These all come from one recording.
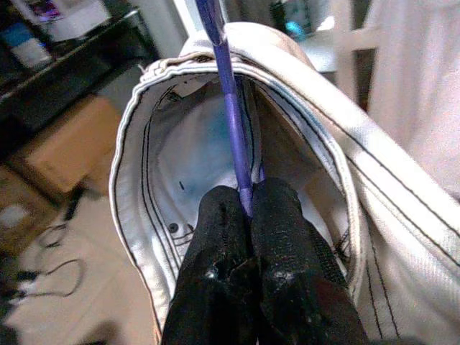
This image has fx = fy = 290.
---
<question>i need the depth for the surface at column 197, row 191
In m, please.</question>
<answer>0.147</answer>
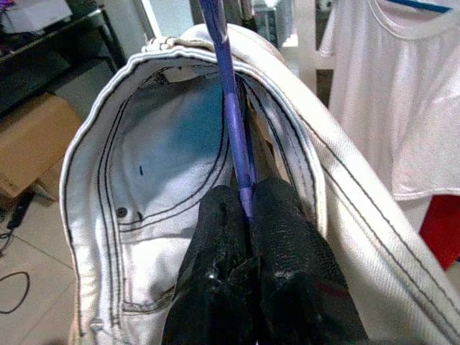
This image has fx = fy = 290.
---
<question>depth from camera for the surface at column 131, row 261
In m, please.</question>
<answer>0.131</answer>
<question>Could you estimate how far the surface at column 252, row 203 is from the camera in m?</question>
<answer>0.080</answer>
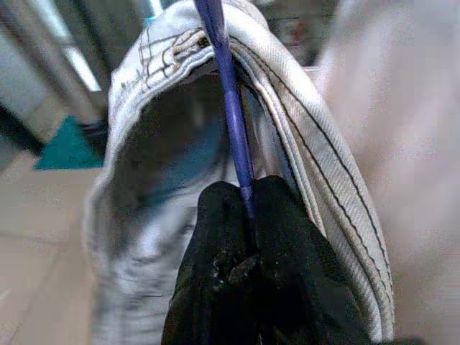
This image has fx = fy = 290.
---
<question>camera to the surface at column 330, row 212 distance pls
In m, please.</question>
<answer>0.084</answer>
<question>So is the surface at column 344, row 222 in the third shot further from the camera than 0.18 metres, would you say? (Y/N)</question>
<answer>N</answer>
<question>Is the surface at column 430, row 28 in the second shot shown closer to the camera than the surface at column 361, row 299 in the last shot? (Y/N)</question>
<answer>N</answer>
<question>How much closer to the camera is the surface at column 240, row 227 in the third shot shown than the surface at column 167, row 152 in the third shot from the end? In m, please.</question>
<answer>0.068</answer>
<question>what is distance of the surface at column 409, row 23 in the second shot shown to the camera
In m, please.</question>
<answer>0.413</answer>
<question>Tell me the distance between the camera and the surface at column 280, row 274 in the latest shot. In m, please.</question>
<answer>0.059</answer>
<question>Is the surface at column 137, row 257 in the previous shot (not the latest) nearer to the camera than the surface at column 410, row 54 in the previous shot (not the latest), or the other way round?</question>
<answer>surface at column 137, row 257 in the previous shot (not the latest)</answer>
